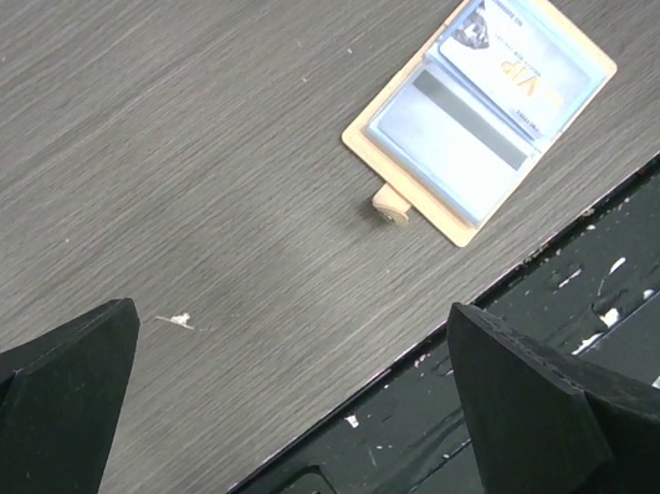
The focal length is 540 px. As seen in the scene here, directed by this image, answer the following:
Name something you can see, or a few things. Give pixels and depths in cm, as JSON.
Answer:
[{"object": "striped credit card", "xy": [451, 132], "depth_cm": 33.6}, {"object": "VIP credit card", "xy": [521, 57], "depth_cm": 34.2}]

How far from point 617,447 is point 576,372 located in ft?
0.071

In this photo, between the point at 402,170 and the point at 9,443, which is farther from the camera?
the point at 402,170

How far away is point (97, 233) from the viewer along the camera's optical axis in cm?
31.4

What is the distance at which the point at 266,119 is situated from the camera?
1.080 feet

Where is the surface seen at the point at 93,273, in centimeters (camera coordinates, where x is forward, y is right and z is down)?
(31.3, -14.1, 1.6)

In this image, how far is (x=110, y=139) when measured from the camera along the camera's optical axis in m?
0.317

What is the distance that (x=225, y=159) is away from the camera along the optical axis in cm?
32.5

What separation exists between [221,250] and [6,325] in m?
0.134

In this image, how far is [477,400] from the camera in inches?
4.98

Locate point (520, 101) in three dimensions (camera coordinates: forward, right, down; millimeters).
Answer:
(341, 118, -91)

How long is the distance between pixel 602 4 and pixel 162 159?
30.4cm

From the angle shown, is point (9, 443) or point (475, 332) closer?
point (9, 443)

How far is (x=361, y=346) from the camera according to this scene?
13.03 inches

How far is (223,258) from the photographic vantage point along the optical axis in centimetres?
32.3

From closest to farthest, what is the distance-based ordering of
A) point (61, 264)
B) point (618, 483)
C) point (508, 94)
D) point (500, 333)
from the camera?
point (618, 483) → point (500, 333) → point (61, 264) → point (508, 94)

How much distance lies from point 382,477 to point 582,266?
18.3 centimetres

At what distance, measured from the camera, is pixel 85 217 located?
1.029 ft
